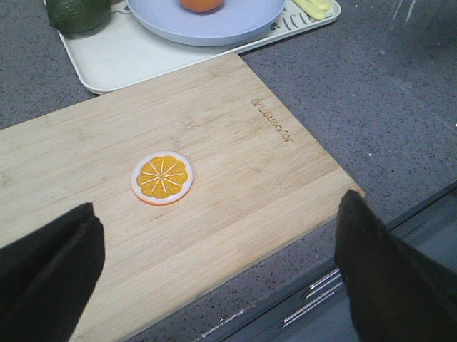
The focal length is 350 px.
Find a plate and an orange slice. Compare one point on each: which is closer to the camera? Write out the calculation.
Plate: pixel (235, 23), depth ≈ 49.9 cm
Orange slice: pixel (162, 176), depth ≈ 32.4 cm
Depths: 32.4 < 49.9
Closer to the camera: orange slice
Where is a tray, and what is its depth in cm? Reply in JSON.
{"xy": [124, 55], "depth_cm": 45.0}
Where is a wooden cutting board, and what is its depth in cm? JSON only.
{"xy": [267, 185], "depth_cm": 32.7}
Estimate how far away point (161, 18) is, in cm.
50.1
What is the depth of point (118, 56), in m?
0.448
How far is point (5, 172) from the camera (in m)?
0.323
